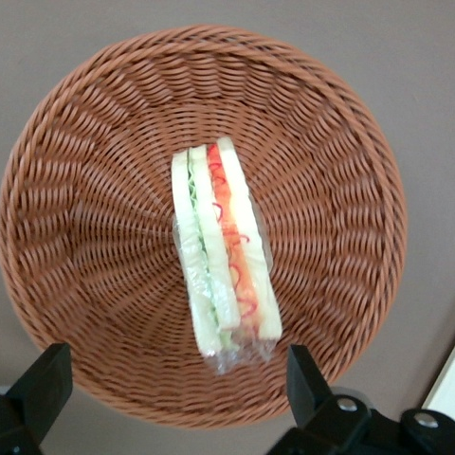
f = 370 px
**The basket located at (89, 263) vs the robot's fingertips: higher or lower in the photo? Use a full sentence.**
In the photo, the basket located at (89, 263) appears higher than the robot's fingertips.

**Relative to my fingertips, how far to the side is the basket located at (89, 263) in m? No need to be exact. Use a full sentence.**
Seen from the wrist camera, the basket located at (89, 263) is offset from the fingertips by 0.09 m to the left.

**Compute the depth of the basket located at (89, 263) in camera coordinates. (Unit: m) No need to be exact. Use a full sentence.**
From the lens, the basket located at (89, 263) is about 0.31 m away.

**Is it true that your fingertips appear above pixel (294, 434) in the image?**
Yes.

